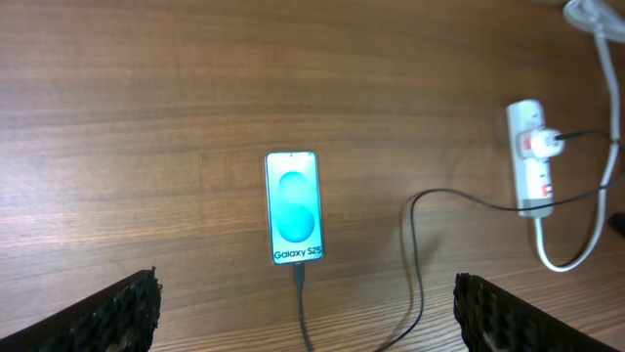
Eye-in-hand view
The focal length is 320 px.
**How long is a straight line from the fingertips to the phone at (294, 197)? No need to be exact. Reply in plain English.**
Measured from the fingertips, the phone at (294, 197) is 33cm away.

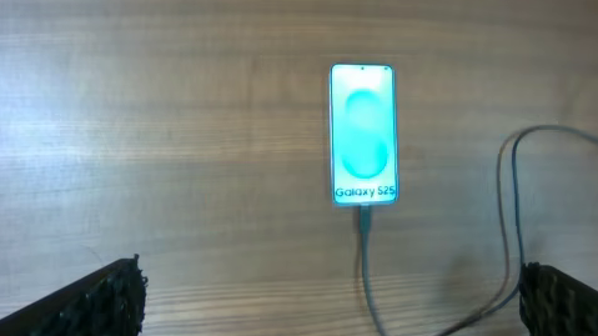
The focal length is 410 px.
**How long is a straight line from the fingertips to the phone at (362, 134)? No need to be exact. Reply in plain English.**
Measured from the fingertips, the phone at (362, 134) is 33cm away.

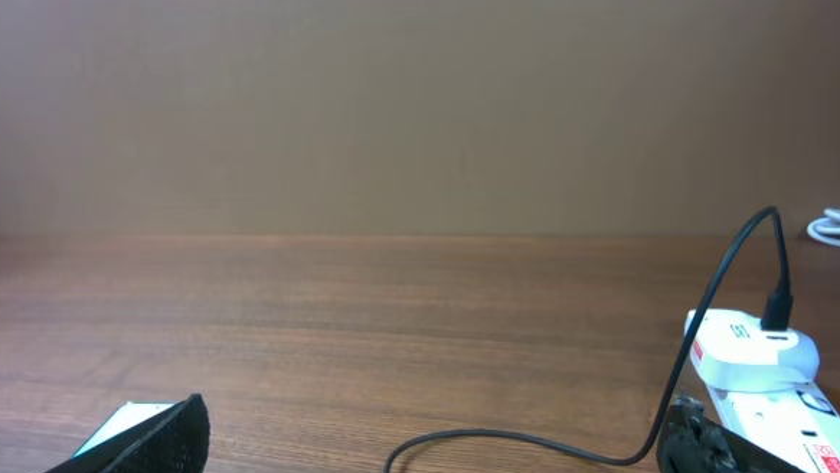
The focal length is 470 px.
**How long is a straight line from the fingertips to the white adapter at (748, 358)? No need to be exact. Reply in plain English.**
Measured from the fingertips, the white adapter at (748, 358) is 29cm away.

